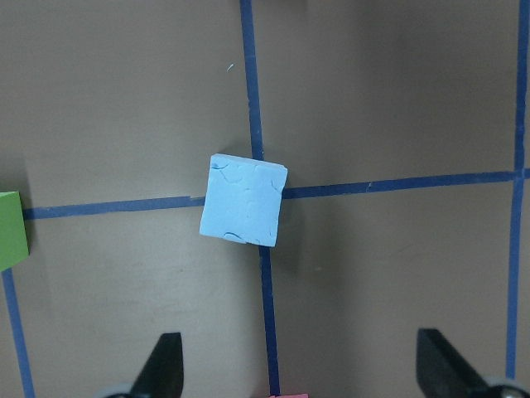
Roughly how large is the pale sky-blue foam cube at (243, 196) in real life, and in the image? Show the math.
Physical size ≈ 6.4 cm
Endpoints: (236, 241), (250, 159)
Apparent size = √((250 - 236)² + (241 - 159)²) = 83 px
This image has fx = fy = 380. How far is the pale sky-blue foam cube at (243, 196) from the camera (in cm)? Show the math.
Distance from the camera = focal length × physical size / apparent size = 380 × 6.4 / 83 = 29.3 cm
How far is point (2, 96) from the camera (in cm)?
32.8
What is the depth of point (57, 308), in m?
0.362
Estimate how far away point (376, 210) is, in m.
0.356
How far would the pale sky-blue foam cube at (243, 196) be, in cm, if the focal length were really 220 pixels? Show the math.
Distance from the camera = focal length × physical size / apparent size = 220 × 6.4 / 83 = 17.0 cm
